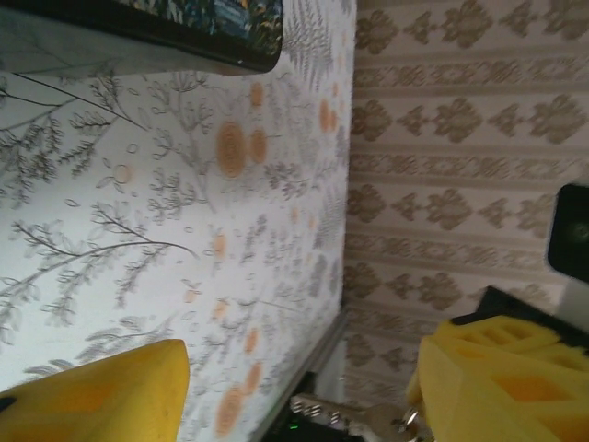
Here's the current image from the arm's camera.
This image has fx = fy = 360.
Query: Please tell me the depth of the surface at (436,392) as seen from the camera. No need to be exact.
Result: 8 centimeters
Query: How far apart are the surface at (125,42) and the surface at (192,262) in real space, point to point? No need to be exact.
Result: 17 centimeters
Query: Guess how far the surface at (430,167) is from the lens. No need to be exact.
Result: 59 centimeters
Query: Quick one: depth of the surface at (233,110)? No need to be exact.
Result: 25 centimeters
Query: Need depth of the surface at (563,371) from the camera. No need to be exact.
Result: 7 centimeters
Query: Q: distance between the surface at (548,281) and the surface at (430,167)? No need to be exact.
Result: 25 centimeters
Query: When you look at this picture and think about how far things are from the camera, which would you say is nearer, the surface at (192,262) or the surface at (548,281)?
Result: the surface at (192,262)
